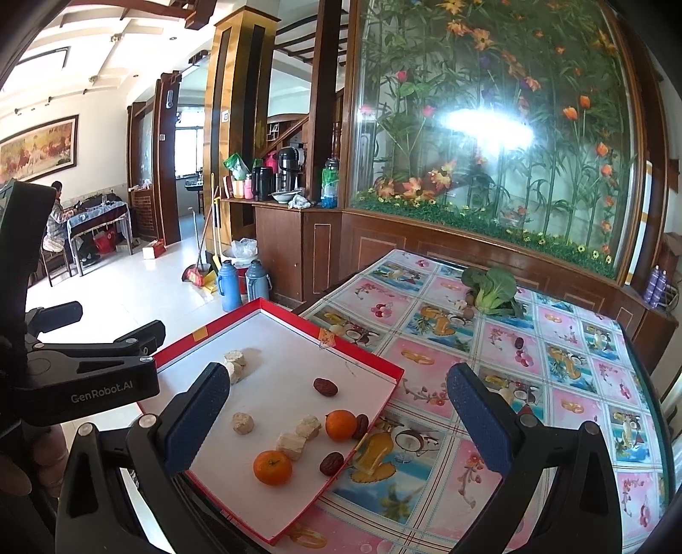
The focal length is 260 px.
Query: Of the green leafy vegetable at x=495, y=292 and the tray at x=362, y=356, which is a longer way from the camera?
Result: The green leafy vegetable
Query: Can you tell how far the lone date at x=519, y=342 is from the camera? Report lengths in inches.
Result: Around 15.5in
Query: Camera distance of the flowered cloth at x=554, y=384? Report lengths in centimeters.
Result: Around 30.4cm
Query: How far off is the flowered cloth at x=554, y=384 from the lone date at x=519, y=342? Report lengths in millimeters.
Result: Around 111mm
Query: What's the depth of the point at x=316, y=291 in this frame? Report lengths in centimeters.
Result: Around 176.9cm
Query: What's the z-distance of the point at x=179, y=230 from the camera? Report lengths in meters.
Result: Around 3.170m
